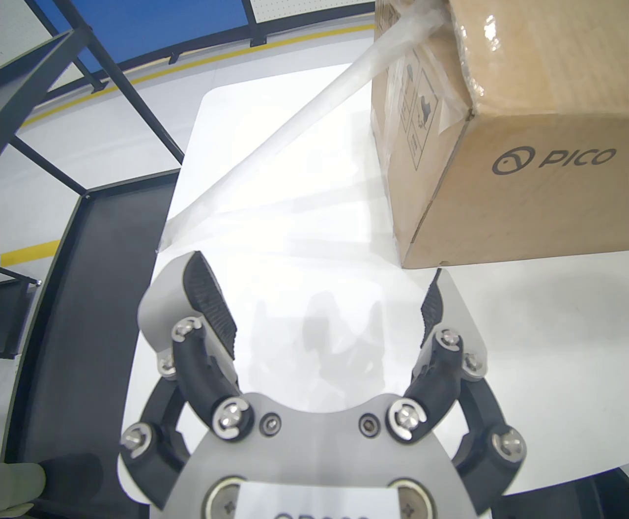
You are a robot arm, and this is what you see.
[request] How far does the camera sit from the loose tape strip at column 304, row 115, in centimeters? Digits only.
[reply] 17
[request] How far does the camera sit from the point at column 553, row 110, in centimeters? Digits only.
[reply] 9
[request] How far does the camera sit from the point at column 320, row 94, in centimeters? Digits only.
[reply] 16
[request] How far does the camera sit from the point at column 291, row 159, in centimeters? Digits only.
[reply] 32
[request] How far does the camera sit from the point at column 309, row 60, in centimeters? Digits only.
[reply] 154
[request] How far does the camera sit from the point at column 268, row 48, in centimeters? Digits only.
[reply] 169
